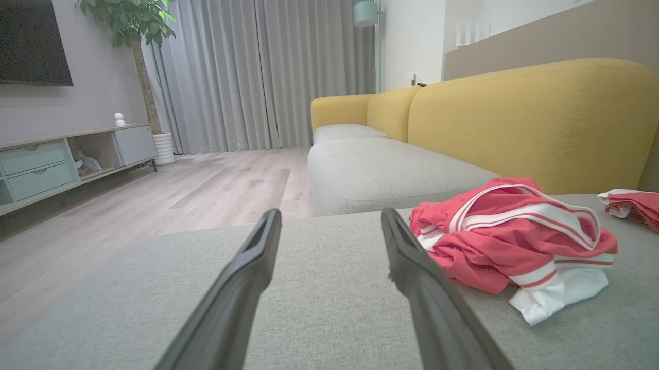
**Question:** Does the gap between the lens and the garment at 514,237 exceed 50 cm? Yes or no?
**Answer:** No

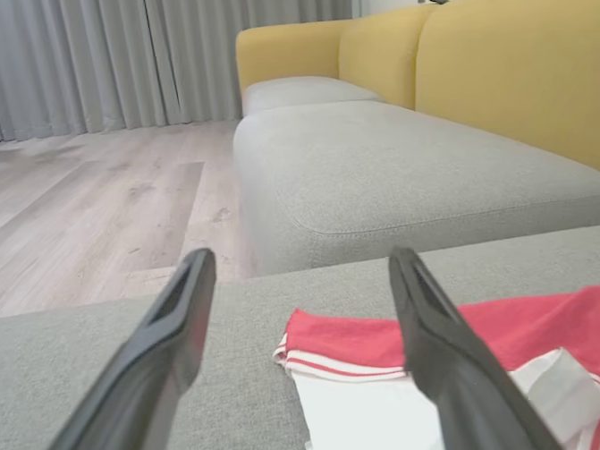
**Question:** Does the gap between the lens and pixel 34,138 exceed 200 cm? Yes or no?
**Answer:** Yes

